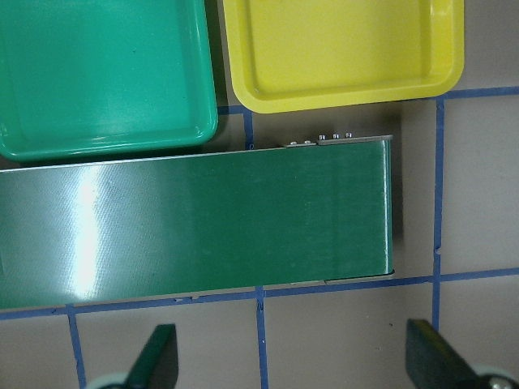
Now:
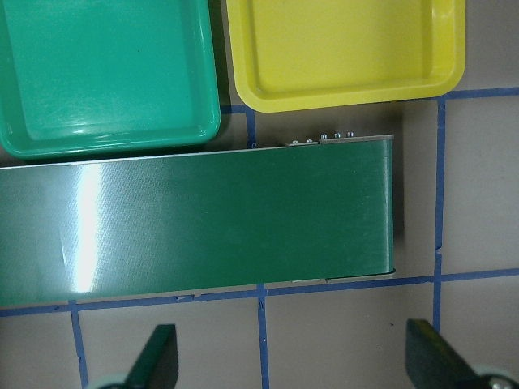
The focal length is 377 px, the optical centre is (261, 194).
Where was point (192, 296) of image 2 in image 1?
[190, 298]
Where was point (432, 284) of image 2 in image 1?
[431, 284]
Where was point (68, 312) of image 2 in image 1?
[65, 315]
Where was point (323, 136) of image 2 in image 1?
[322, 137]
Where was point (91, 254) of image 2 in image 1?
[88, 257]
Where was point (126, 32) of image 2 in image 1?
[122, 32]
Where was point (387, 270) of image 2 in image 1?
[386, 271]
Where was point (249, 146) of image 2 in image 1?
[246, 147]
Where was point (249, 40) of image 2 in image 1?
[246, 40]
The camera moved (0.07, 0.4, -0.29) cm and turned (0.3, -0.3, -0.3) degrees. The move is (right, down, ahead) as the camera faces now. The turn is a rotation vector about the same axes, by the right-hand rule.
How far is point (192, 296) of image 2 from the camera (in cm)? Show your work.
Match in image 1: (190, 298)
Lens distortion: small
With the camera's turn undone = (190, 298) rotated by (-0.3, 0.3, 0.3) degrees = (191, 300)
Parallax in y = 300 - 296 = 4 px, too small to triangulate
Depth by eye ≈ 49.2 cm
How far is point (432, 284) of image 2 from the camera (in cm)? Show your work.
Match in image 1: (431, 284)
Lens distortion: small
With the camera's turn undone = (431, 284) rotated by (-0.3, 0.3, 0.3) degrees = (433, 287)
Parallax in y = 287 - 284 = 3 px, too small to triangulate
Depth by eye ≈ 50.6 cm
